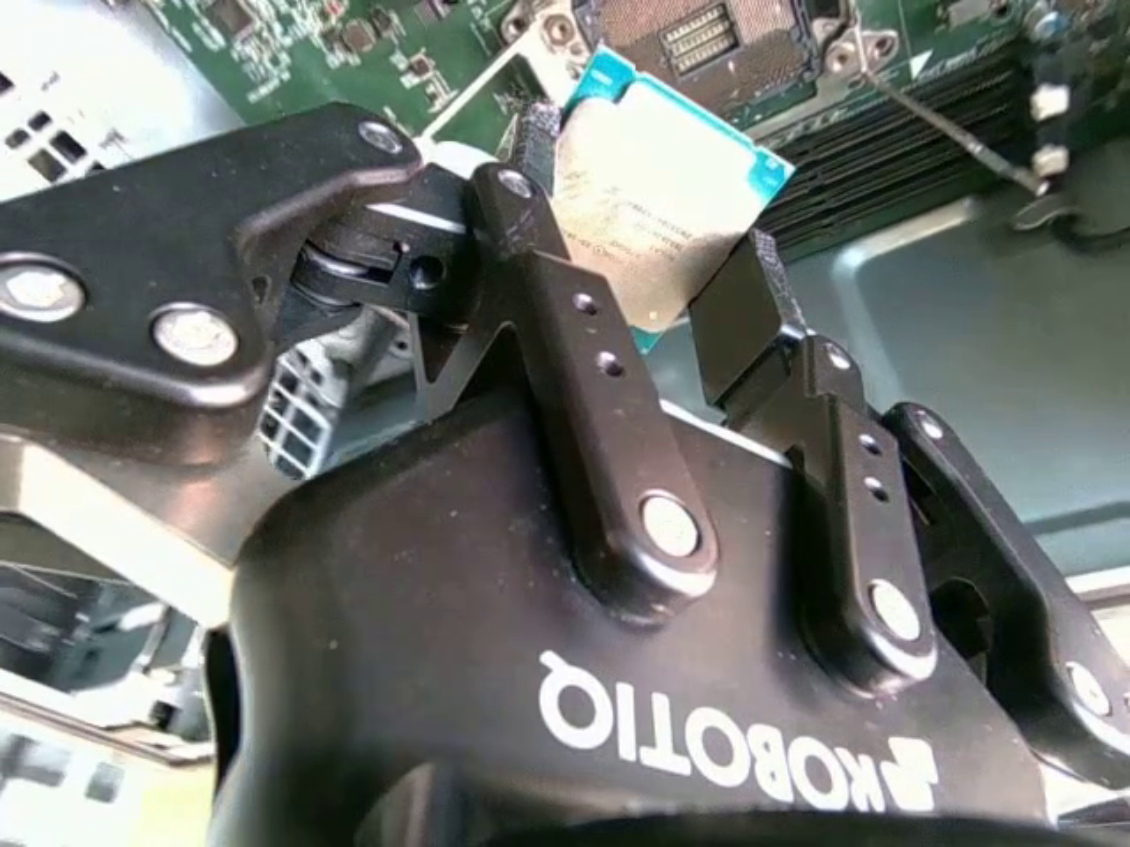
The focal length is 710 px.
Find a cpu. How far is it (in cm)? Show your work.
Location: (671, 168)
Endpoints: (556, 144), (724, 253)
Size in the image = √((724 − 556)² + (253 − 144)²) = 200 px
Physical size ≈ 3.9 cm
Depth = focal length × physical size / size in the image = 710 × 3.9 / 200 = 13.8 cm
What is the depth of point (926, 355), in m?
0.22
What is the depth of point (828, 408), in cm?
9.4
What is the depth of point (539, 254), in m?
0.08
